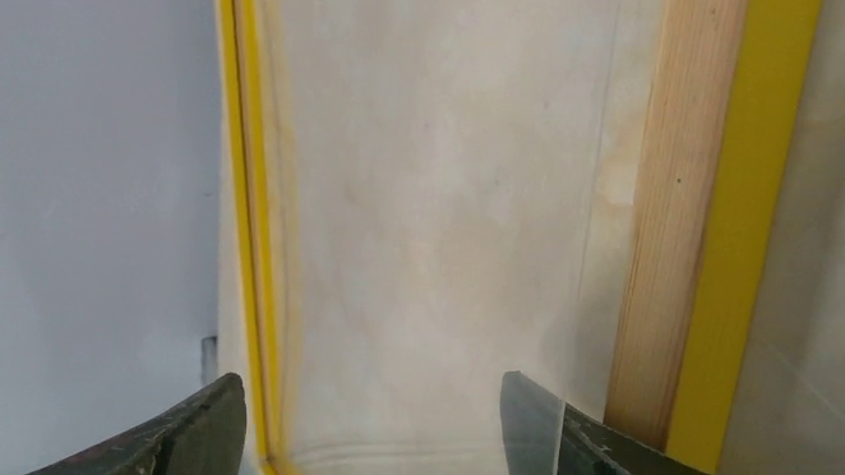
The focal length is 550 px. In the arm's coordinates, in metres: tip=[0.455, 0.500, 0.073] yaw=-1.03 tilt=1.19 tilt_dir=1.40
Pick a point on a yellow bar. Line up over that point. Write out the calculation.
Yellow bar: at (739, 208)
Spot straight below the gripper: (510, 356)
Gap right in the image ≈ 0.070 m
Gap up in the image ≈ 0.049 m
Image right, in the arm's axes = (cos(yaw), sin(yaw)) = (cos(-1.03), sin(-1.03)) = (0.515, -0.857)
Image up, in the arm's axes = (-sin(yaw), cos(yaw)) = (0.857, 0.515)
Move = gap right × image right + gap up × image up = 0.070 × (0.515, -0.857) + 0.049 × (0.857, 0.515) = (0.078, -0.035) m
Goal = tip + move = (0.455, 0.500) + (0.078, -0.035) = (0.533, 0.465) m
Distance to move = √(0.078² + (-0.035)²) = 0.085 m
Lined up before the move (within 0.02 m)? 0.085 ≥ 0.02, so no
